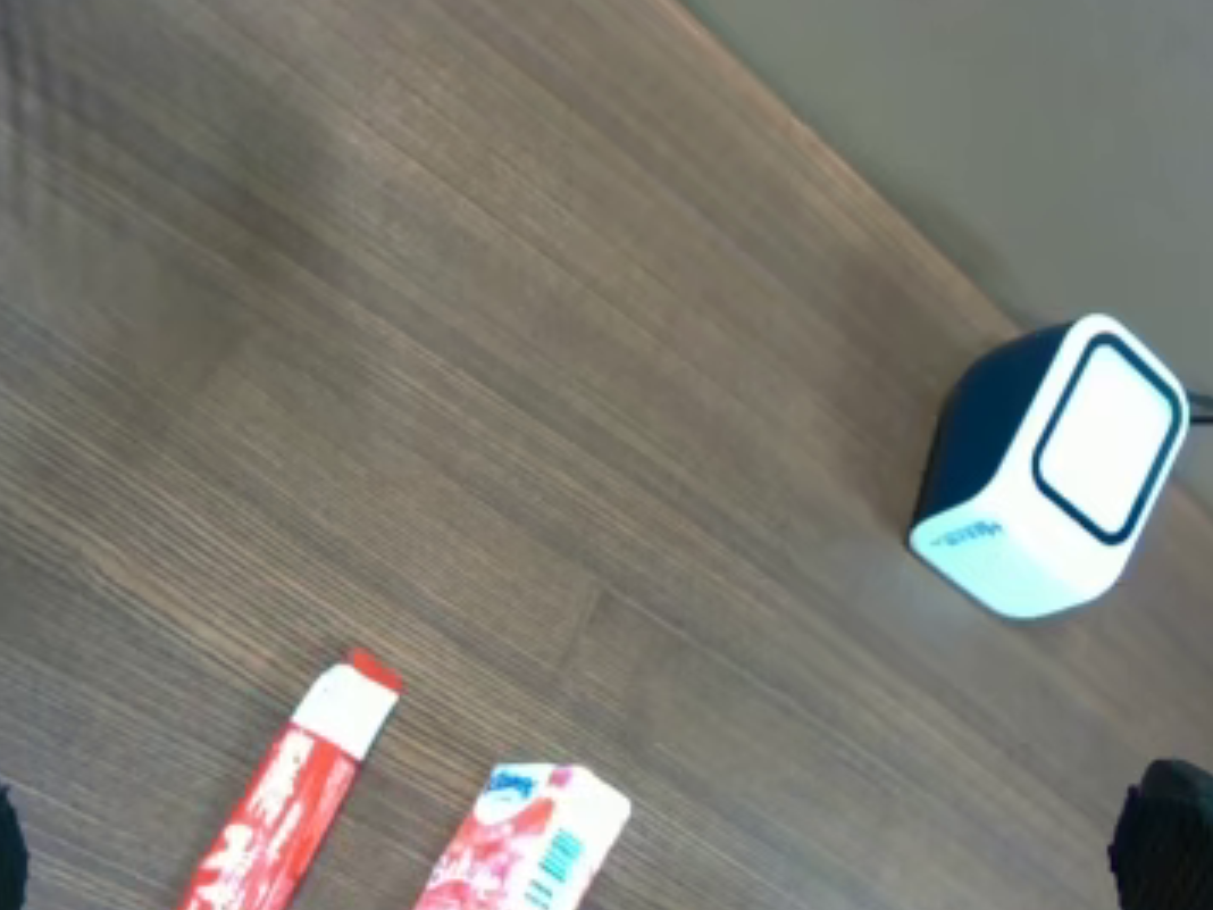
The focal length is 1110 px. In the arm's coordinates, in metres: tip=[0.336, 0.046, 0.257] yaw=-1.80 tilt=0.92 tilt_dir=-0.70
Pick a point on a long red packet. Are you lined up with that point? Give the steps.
Long red packet: pixel (257, 857)
Going straight down, the gripper lands at: (83, 808)
Offset right in the picture ≈ 0.050 m
Offset up in the picture ≈ -0.014 m
Picture right, in the arm's axes = (cos(yaw), sin(yaw)) = (cos(-1.80), sin(-1.80)) = (-0.227, -0.974)
Picture up, in the arm's axes = (-sin(yaw), cos(yaw)) = (0.974, -0.227)
Move = offset right * picture right + offset up * picture up = 0.050 * (-0.227, -0.974) + (-0.014) * (0.974, -0.227) = (-0.025, -0.046) m
Goal = tip + move = (0.336, 0.046) + (-0.025, -0.046) = (0.311, 0.000) m
Distance to move = sqrt((-0.025)^2 + (-0.046)^2) = 0.052 m
Lined up (within 0.02 m)? 0.052 >= 0.02, so no
